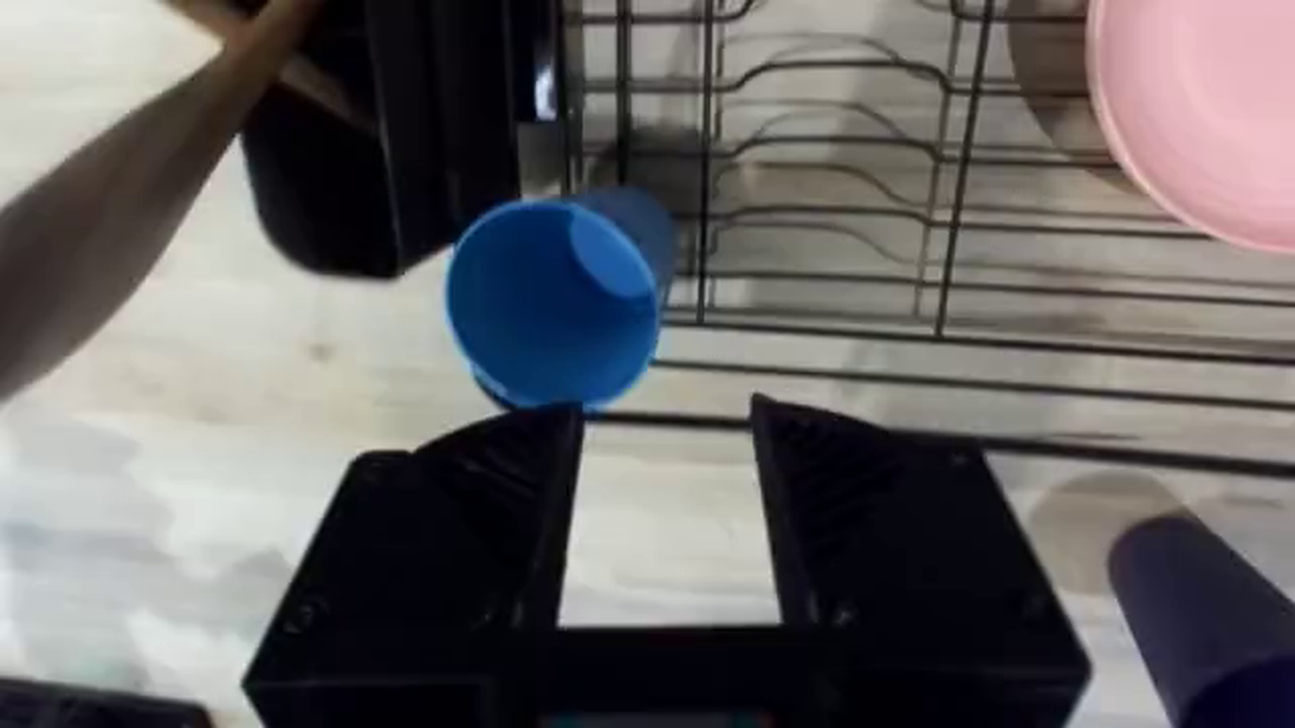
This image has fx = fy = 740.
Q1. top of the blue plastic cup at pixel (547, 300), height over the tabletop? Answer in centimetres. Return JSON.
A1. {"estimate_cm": 12.0}

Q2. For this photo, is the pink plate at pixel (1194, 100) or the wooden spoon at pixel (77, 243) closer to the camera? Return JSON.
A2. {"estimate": "wooden spoon"}

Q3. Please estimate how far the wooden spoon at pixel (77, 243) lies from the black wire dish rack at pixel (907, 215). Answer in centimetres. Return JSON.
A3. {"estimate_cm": 30.1}

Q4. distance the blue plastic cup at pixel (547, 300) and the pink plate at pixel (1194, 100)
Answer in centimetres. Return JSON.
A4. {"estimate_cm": 26.1}

